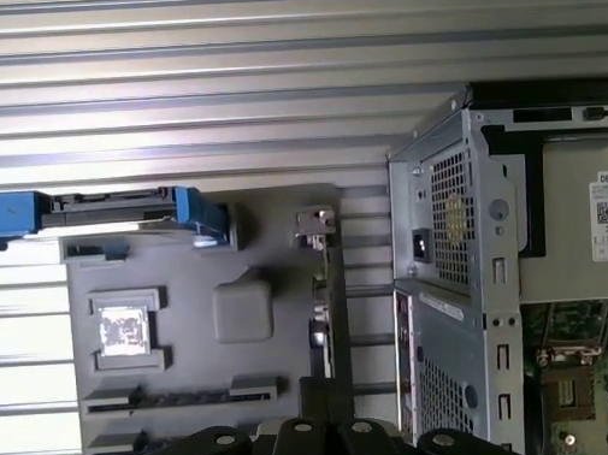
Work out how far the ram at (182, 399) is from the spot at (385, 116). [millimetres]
Estimated: 271 millimetres.
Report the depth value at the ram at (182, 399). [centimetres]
It's about 35.5 centimetres away.
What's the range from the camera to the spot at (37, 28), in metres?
It's about 0.373 metres away.
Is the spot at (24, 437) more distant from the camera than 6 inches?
Yes.
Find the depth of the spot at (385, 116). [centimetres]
38.2 centimetres, roughly.
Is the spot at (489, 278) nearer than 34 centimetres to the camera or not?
Yes.
